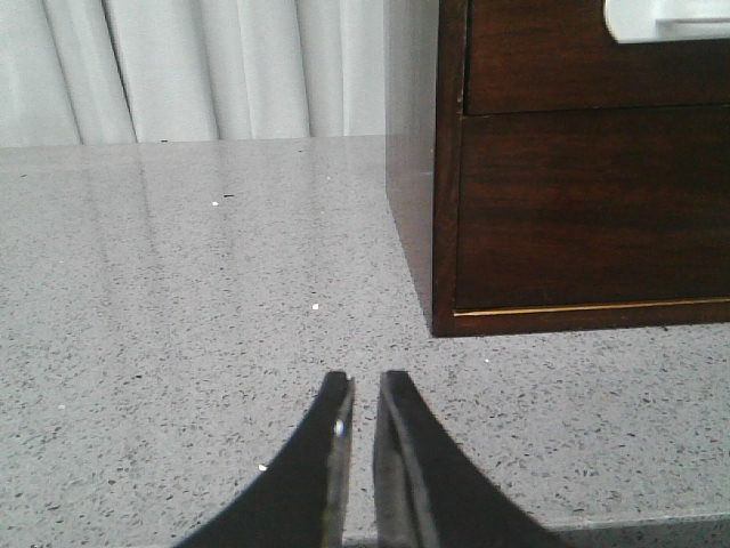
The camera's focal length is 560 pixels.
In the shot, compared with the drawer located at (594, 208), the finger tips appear lower.
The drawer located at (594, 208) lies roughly 196 mm from the fingertips.
